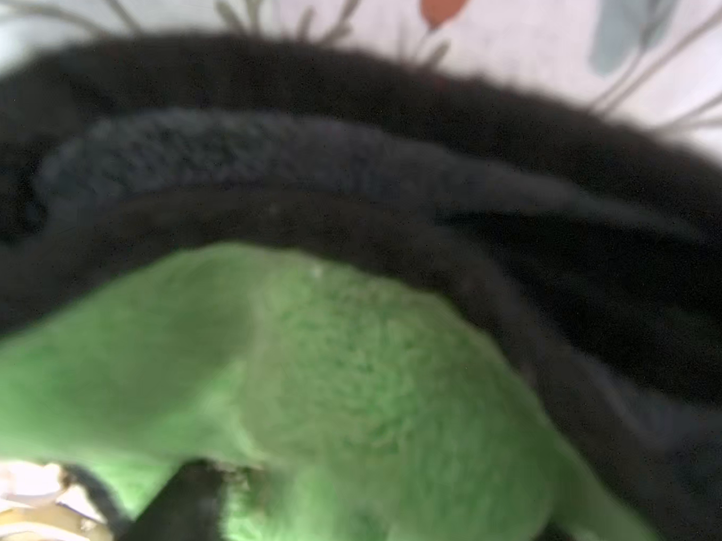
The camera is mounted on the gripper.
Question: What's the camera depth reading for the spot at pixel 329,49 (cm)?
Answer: About 5.1 cm.

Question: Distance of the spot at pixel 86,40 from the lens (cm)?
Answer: About 4.9 cm.

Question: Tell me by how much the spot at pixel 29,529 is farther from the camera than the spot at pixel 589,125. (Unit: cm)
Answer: About 7.4 cm.

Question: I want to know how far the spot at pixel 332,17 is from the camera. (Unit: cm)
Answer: About 4.8 cm.

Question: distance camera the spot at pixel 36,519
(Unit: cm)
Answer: About 13.0 cm.

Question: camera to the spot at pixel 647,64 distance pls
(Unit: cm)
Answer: About 5.3 cm.

